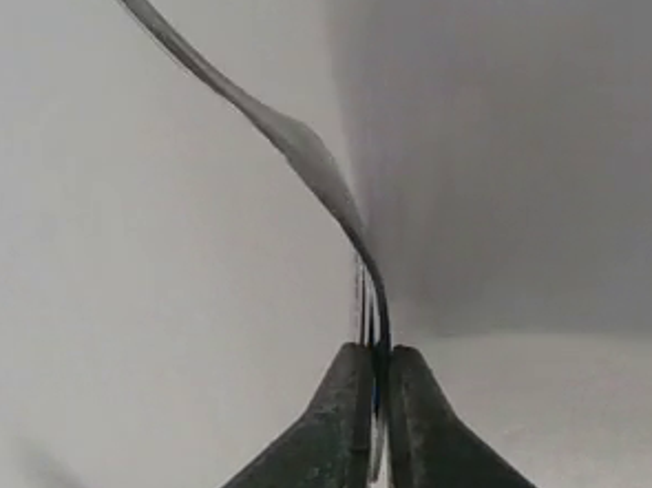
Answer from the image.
Query: Next: the spot at (x=85, y=429) or the spot at (x=281, y=425), which is closer to the camera?
Result: Going with the spot at (x=281, y=425).
Query: How much distance lies between the spot at (x=281, y=425) and the spot at (x=144, y=219), point to point?
Result: About 5.3 cm, straight-line.
Query: depth from camera for the spot at (x=584, y=102)
Result: The depth is 12.4 cm.
Query: Compared with the spot at (x=432, y=107), is the spot at (x=279, y=173) farther from the camera? Write 1 for yes and 0 for no.
Result: 1
Query: Estimate the distance between the camera and the spot at (x=144, y=219).
Result: 19.0 cm from the camera.
Query: How far off is the spot at (x=91, y=334) from whoever took this picture?
Result: I'd estimate 21.7 cm.
